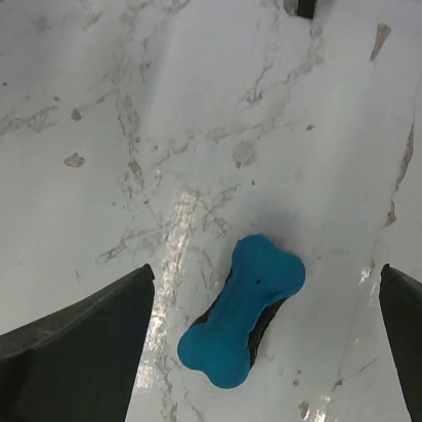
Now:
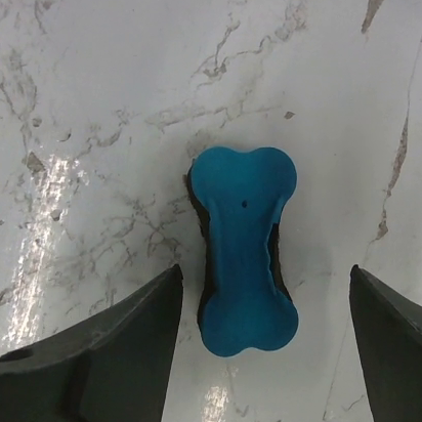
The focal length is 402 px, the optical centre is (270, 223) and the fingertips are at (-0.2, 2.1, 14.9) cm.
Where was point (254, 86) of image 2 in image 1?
[283, 107]
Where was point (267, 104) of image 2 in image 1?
[293, 120]
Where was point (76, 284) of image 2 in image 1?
[155, 247]
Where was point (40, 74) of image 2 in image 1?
[141, 108]
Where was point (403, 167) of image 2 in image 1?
[409, 165]
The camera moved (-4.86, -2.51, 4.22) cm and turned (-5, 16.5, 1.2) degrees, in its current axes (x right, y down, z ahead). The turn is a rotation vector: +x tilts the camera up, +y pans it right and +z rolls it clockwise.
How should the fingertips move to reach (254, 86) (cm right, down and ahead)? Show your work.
Match in image 1: (283, 107)
Lens distortion: small
Corrected for the turn = (283, 107) rotated by (5, -16.5, -1.2) degrees = (160, 64)
Disparity in x = 160 - 254 = -94 px
Pixels from centre = 160 - 270 = -110 px
Depth = (focal length * move right - pixels from centre * move ahead) / disparity = (402 * (-4.86) - (-110) * 4.22) / (-94) = (-1953.72 - (-464.2)) / (-94) = -1489.52 / (-94) = 15.8 cm
Right of the camera = (x - centre x) * depth / focal length = (254 - 270) * 15.8 / 402 = -0.6 cm
Down from the camera = (y - centre y) * depth / focal length = (86 - 223) * 15.8 / 402 = -5.4 cm
From the fingertips = (right, down, depth) - fingertips = (-0.6, -5.4, 15.8) - (-0.2, 2.1, 14.9) = (-0.4, -7.5, 0.9) cm
Between the fingers? no
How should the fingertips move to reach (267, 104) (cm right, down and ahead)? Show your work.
Match in image 1: (293, 120)
Lens distortion: small
Corrected for the turn = (293, 120) rotated by (5, -16.5, -1.2) degrees = (172, 79)
Disparity in x = 172 - 267 = -95 px
Pixels from centre = 172 - 270 = -98 px
Depth = (focal length * move right - pixels from centre * move ahead) / disparity = (402 * (-4.86) - (-98) * 4.22) / (-95) = (-1953.72 - (-413.56)) / (-95) = -1540.16 / (-95) = 16.2 cm
Right of the camera = (x - centre x) * depth / focal length = (267 - 270) * 16.2 / 402 = -0.1 cm
Down from the camera = (y - centre y) * depth / focal length = (104 - 223) * 16.2 / 402 = -4.8 cm
From the fingertips = (right, down, depth) - fingertips = (-0.1, -4.8, 16.2) - (-0.2, 2.1, 14.9) = (0.1, -6.9, 1.3) cm
Between the fingers? no
